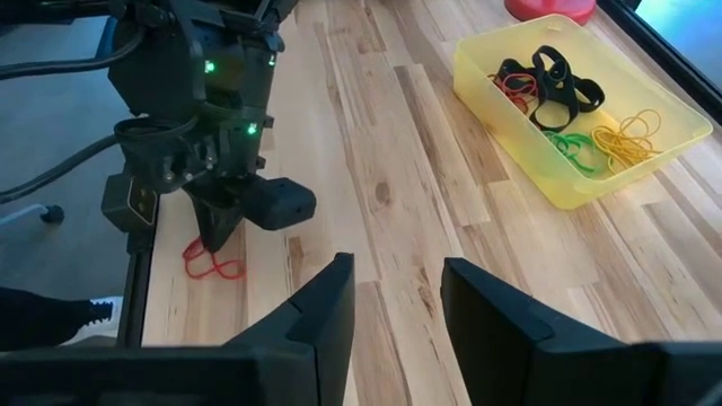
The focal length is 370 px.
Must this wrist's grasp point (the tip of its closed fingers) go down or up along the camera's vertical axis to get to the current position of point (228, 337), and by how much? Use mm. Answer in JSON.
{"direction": "down", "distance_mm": 102}

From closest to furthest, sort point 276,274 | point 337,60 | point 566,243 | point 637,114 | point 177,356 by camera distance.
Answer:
1. point 177,356
2. point 276,274
3. point 566,243
4. point 637,114
5. point 337,60

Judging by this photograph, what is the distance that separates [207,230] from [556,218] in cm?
36.5

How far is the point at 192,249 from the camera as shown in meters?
0.37

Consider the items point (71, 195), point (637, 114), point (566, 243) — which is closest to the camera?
point (566, 243)

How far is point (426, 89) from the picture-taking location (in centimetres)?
51.8

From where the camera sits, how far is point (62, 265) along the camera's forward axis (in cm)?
129.2

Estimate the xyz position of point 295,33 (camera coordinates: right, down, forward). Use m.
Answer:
(-0.119, -0.275, 0.586)

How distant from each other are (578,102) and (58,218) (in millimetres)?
1725

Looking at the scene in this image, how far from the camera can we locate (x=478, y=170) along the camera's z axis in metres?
0.44

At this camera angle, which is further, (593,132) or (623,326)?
(593,132)

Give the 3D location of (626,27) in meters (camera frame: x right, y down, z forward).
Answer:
(0.433, -0.297, 0.610)

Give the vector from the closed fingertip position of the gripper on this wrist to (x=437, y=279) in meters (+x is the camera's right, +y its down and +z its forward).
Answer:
(0.057, 0.055, 0.253)

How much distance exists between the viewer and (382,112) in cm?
49.0

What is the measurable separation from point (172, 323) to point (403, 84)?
0.41 m

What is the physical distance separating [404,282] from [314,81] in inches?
12.61

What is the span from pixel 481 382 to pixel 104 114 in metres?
2.11

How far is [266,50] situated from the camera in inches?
9.57

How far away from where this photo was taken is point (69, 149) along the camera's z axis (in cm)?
158.3

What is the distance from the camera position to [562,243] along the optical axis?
387 millimetres

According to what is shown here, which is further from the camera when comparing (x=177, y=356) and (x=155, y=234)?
(x=155, y=234)

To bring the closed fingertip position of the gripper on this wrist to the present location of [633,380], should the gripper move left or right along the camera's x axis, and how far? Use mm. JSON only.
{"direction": "right", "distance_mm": 18}

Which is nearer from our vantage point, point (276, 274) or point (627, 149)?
point (276, 274)

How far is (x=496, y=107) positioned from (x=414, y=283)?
23.4 cm

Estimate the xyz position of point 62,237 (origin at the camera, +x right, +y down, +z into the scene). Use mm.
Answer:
(-1144, 123, 1353)

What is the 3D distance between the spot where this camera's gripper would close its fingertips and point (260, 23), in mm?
200

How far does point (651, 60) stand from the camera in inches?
22.17
